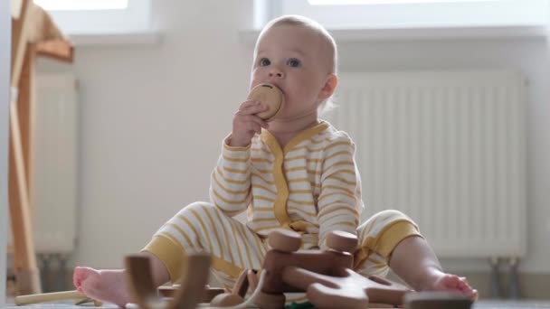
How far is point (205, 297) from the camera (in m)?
1.523
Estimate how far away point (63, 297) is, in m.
1.664
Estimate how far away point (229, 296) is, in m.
1.399
